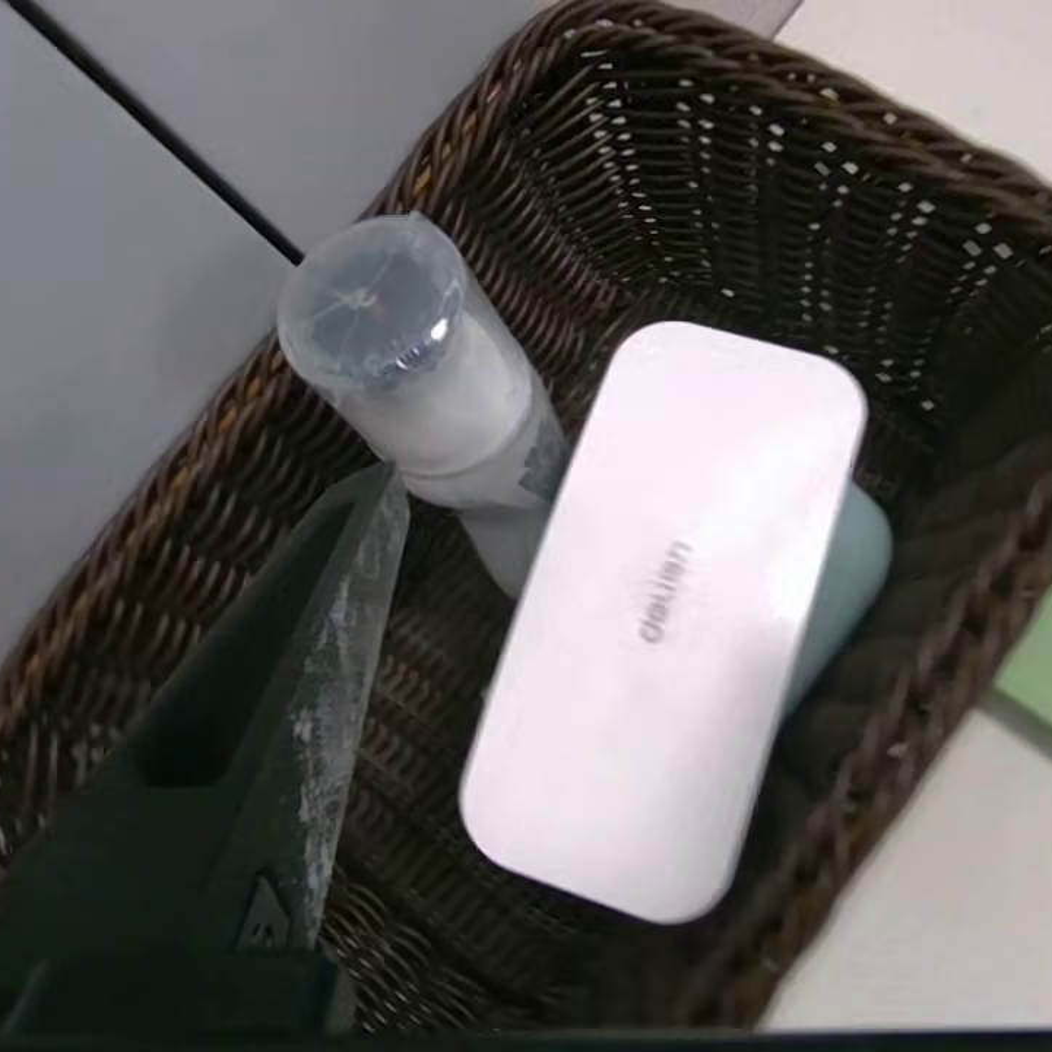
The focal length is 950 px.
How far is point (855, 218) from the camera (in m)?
0.262
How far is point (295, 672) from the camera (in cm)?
8.6
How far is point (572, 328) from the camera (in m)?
0.332
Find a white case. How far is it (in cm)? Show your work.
Pixel: (661, 615)
Edges: (577, 895), (745, 338)
Size in the image = sqrt((745 - 577)^2 + (895 - 338)^2) = 582 px
Actual size ≈ 13.2 cm
Distance = focal length * actual size / size in the image = 950 * 13.2 / 582 = 21.5 cm
